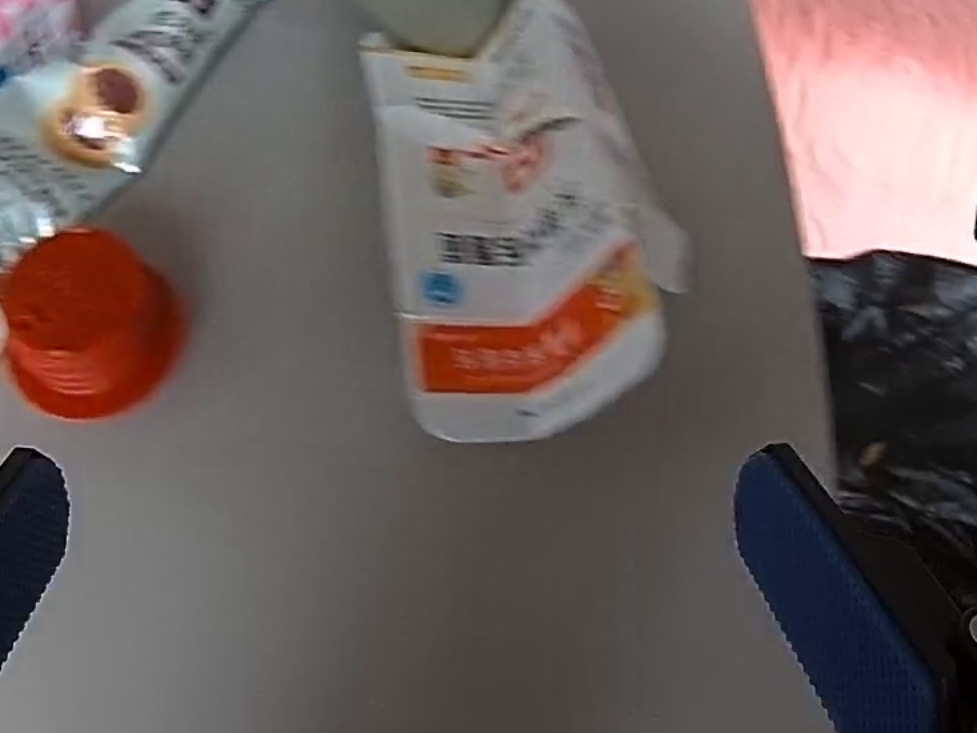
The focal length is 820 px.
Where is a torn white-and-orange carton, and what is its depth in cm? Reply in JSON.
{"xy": [517, 252], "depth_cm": 20.8}
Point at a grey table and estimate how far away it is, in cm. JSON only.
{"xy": [271, 599], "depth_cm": 16.5}
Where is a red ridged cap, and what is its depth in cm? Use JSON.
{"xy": [91, 325], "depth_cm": 16.5}
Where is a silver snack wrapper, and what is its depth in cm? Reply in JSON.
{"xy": [124, 65], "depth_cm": 22.4}
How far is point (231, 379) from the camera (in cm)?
19.5
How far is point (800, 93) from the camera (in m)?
0.79
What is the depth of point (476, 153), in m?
0.22
